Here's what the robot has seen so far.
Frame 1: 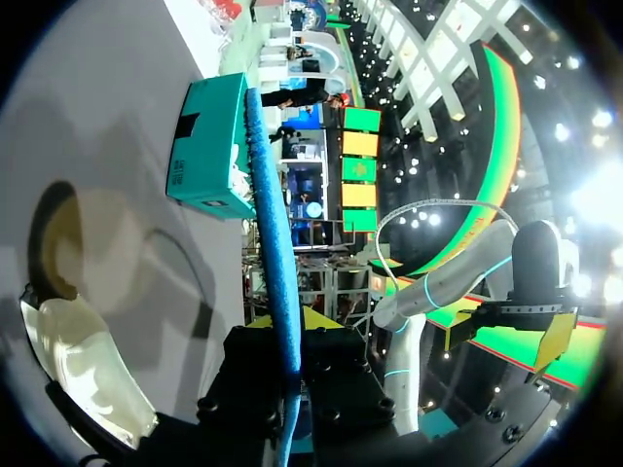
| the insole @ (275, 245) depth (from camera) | 6 cm |
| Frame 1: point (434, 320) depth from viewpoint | 405 cm |
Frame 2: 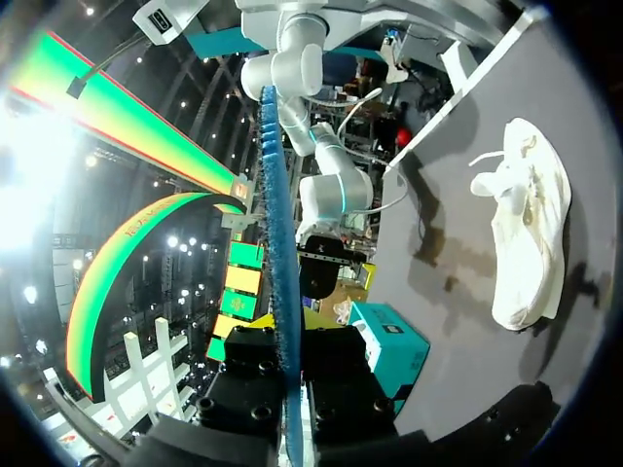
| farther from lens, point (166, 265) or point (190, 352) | point (190, 352) |
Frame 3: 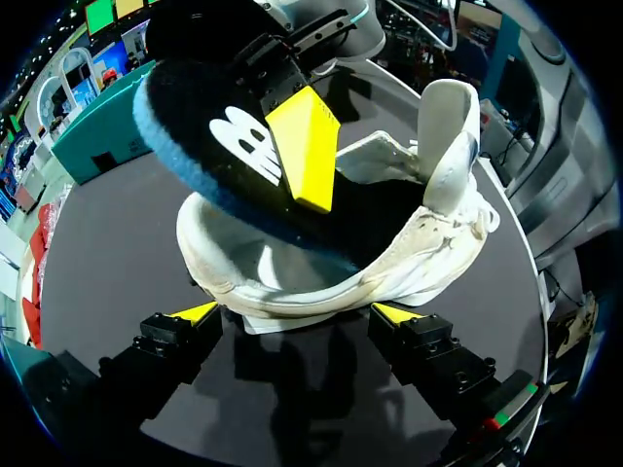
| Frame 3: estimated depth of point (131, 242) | 20 cm |
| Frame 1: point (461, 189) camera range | 393 cm |
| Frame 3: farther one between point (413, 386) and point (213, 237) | point (413, 386) |
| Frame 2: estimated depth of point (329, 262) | 33 cm |
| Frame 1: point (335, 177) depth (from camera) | 693 cm |
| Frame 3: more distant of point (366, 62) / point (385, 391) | point (366, 62) |
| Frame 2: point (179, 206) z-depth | 442 cm |
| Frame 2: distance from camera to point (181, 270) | 543 cm |
